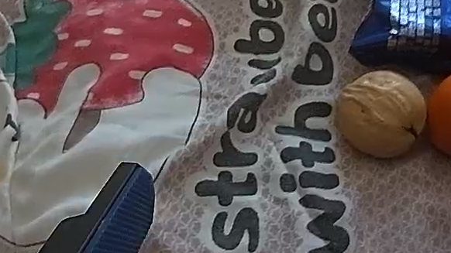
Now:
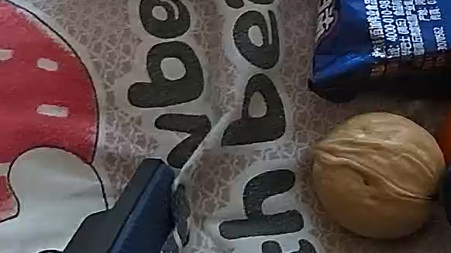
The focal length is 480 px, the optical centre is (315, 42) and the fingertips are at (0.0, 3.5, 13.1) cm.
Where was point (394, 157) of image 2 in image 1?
[381, 96]
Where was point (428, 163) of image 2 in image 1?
[405, 104]
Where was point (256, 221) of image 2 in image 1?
[300, 129]
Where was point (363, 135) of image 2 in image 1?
[367, 82]
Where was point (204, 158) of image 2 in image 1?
[275, 85]
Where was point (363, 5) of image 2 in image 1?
[389, 3]
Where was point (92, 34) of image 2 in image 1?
[216, 9]
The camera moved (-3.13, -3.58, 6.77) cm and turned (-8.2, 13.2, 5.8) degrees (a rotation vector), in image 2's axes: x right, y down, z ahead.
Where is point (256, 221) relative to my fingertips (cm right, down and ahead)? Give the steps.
In image 1: (300, 129)
Lens distortion: large, but it has little effect on this depth
Corrected for the turn = (300, 129) rotated by (8.2, -13.2, -5.8) degrees = (193, 68)
Disparity in y = 68 - 221 = -153 px
Pixels from centre = 68 - 42 = 26 px
Depth = (focal length * move down - pixels from centre * move ahead) / disparity = (480 * (-3.58) - 26 * 6.77) / (-153) = (-1718.4 - 176.02) / (-153) = -1894.42 / (-153) = 12.4 cm
Right of the camera: about -1.6 cm
Down from the camera: about 4.9 cm
From the fingertips = (right, down, depth) - fingertips = (-1.6, 4.9, 12.4) - (0.0, 3.5, 13.1) = (-1.6, 1.4, -0.7) cm
Between the fingers? maybe
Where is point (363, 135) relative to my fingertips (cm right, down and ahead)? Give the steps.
In image 1: (367, 82)
Lens distortion: small
Corrected for the turn = (367, 82) rotated by (8.2, -13.2, -5.8) degrees = (256, 13)
Disparity in y = 13 - 135 = -122 px
Pixels from centre = 13 - 42 = -29 px
Depth = (focal length * move down - pixels from centre * move ahead) / disparity = (480 * (-3.58) - (-29) * 6.77) / (-122) = (-1718.4 - (-196.33)) / (-122) = -1522.07 / (-122) = 12.5 cm
Right of the camera = (x - centre x) * depth / focal length = (363 - 315) * 12.5 / 480 = 1.2 cm
Down from the camera = (y - centre y) * depth / focal length = (135 - 42) * 12.5 / 480 = 2.4 cm
From the fingertips = (right, down, depth) - fingertips = (1.2, 2.4, 12.5) - (0.0, 3.5, 13.1) = (1.2, -1.1, -0.6) cm
Between the fingers? maybe
